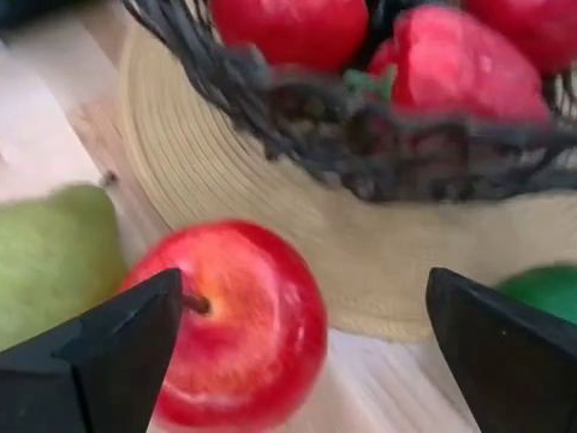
Point <442, 381> has a depth from the camera of 18 cm.
The distance from the camera to point <563, 237> is 21 cm.
From the lens, point <37, 158> is about 22 cm away.
As the crow flies, point <37, 158> to point <111, 260> is 11 cm.
distance from point <363, 280> to point <563, 272> is roughly 8 cm
Point <388, 261> and point <563, 237> sit about 9 cm from each other.
Relative to the camera, point <363, 280> is deeper than point <563, 272> by 3 cm.
